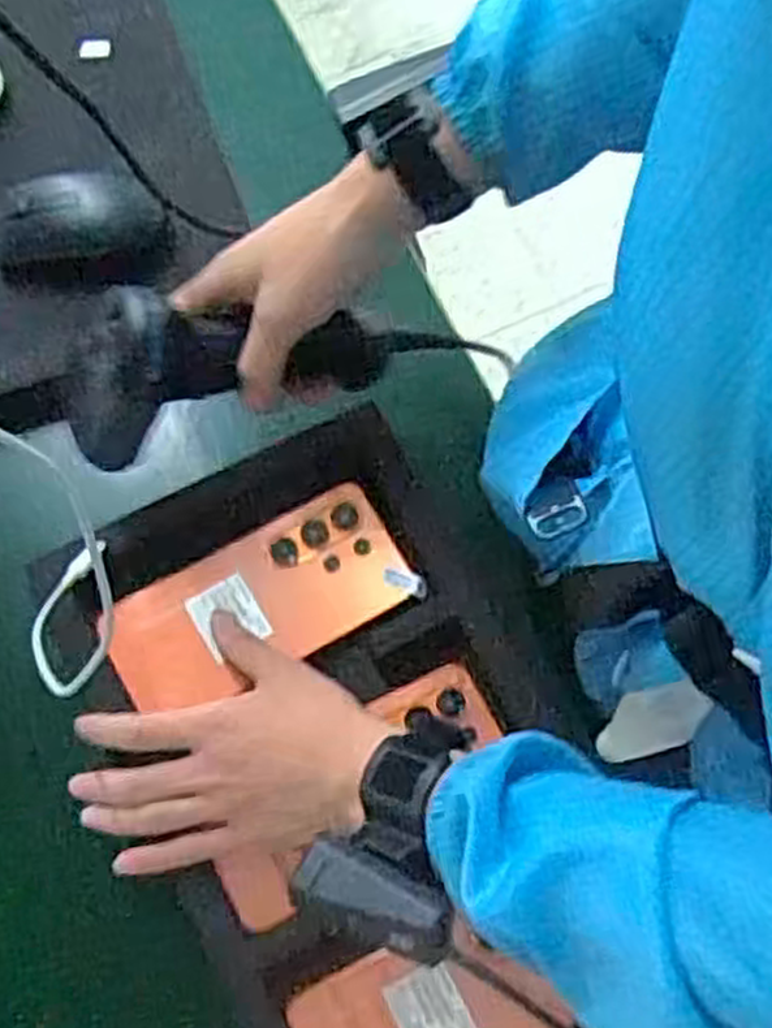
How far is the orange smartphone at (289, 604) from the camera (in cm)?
56.5
